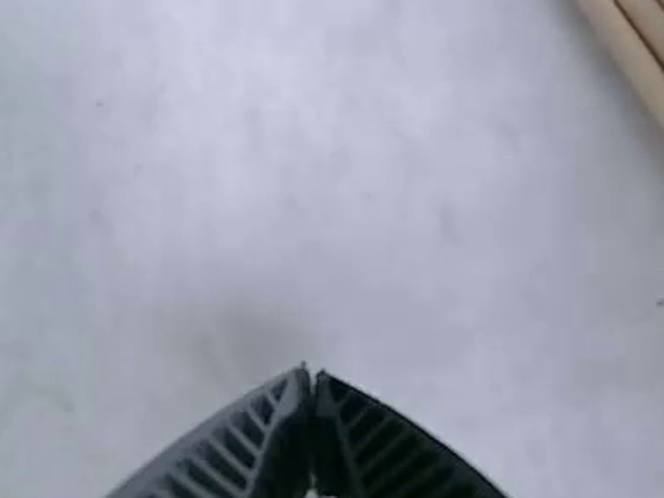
Compare pixel (278, 200) with pixel (287, 462): which one is closer to the camera?
Answer: pixel (287, 462)
Distance, pixel (167, 373) to pixel (481, 189), in cm?
Answer: 8.2
Give me the depth of pixel (410, 337). (in cm)
Answer: 16.5
Please report the distance between the lens and pixel (558, 327). (in cm)
Answer: 15.8
I'd like the distance from the camera to pixel (481, 189). (in cm)
Answer: 16.5
depth of pixel (167, 373)
(in cm)
Answer: 17.8
What's the range from the camera to pixel (314, 198), in cm?
Answer: 17.4
How far do you reckon pixel (287, 462) is from pixel (278, 200), in cm?
Answer: 7.6
